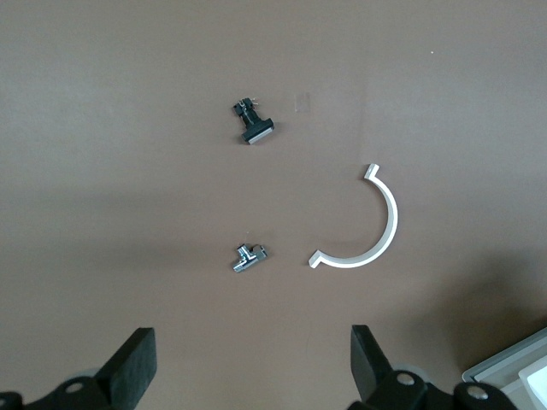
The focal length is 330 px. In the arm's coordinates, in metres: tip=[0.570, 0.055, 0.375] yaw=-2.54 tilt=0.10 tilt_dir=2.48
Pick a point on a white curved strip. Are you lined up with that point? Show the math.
White curved strip: at (338, 262)
Spot straight below the gripper: (262, 204)
Offset right in the image ≈ 0.124 m
Offset up in the image ≈ -0.098 m
Image right, in the arm's axes = (cos(yaw), sin(yaw)) = (cos(-2.54), sin(-2.54)) = (-0.824, -0.566)
Image up, in the arm's axes = (-sin(yaw), cos(yaw)) = (0.566, -0.824)
Move = offset right · image right + offset up · image up = 0.124 · (-0.824, -0.566) + (-0.098) · (0.566, -0.824) = (-0.158, 0.011) m
New position = tip + move = (0.570, 0.055) + (-0.158, 0.011) = (0.412, 0.066) m
Distance to move = √((-0.158)² + 0.011²) = 0.158 m
Lined up (within 0.02 m)? 0.158 ≥ 0.02, so no
